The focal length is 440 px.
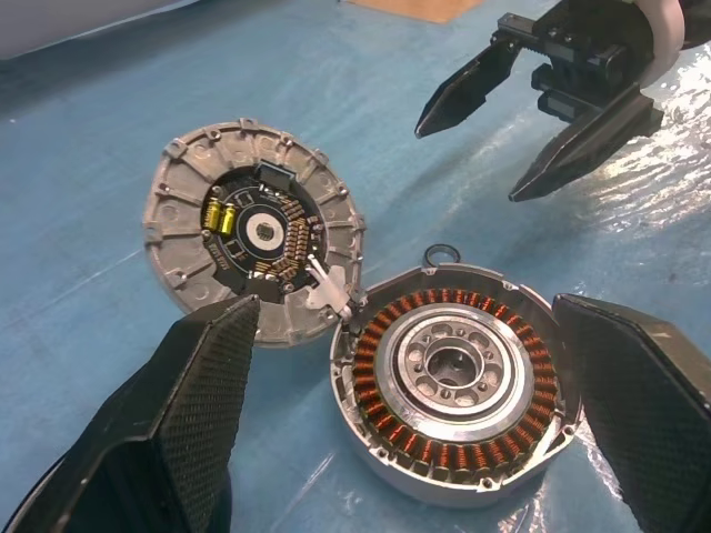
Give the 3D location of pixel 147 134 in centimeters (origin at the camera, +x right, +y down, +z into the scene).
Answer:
(-17.5, -11.3, 35.7)

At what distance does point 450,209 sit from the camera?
28.1cm

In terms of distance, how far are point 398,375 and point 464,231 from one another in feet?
0.430

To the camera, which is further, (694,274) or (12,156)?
(12,156)

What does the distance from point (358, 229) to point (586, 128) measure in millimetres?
118

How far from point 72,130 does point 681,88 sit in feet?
1.667

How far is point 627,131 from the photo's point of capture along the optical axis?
207 millimetres

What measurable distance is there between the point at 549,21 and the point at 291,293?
19.0cm

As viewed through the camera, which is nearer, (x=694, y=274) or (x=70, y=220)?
(x=694, y=274)

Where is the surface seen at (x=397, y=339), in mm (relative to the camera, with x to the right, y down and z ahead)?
(15, 27, 175)

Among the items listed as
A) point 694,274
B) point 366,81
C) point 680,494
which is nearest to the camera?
point 680,494

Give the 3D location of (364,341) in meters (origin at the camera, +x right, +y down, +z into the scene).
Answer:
(0.002, 0.028, 0.176)

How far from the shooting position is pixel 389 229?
26.9cm

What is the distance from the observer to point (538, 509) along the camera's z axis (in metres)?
0.161

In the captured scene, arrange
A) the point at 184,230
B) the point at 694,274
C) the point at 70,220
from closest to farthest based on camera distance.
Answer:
1. the point at 184,230
2. the point at 694,274
3. the point at 70,220

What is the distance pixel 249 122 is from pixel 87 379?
0.149 m

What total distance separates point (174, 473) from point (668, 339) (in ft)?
0.264

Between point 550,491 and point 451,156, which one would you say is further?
point 451,156

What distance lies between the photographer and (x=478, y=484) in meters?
0.140

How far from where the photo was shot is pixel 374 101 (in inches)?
14.68

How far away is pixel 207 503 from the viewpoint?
2.87 inches

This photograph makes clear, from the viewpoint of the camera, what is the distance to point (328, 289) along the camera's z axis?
0.566 ft

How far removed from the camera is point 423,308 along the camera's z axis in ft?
0.607
